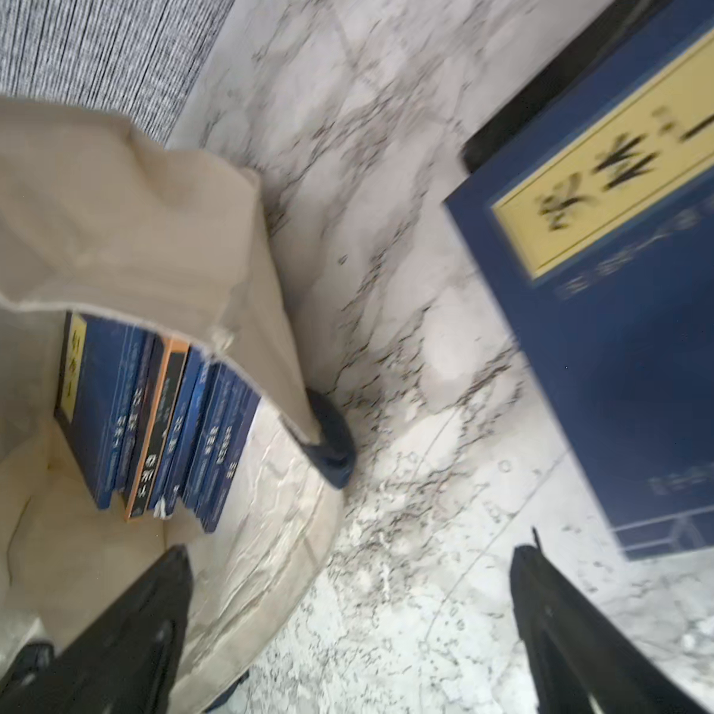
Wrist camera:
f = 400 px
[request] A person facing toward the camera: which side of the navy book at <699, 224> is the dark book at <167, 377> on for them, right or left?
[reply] right
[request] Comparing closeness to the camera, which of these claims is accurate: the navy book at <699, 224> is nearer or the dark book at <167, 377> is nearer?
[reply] the navy book is nearer
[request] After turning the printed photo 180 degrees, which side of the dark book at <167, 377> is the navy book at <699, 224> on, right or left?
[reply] left
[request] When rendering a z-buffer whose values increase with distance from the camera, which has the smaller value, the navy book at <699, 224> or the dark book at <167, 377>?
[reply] the navy book
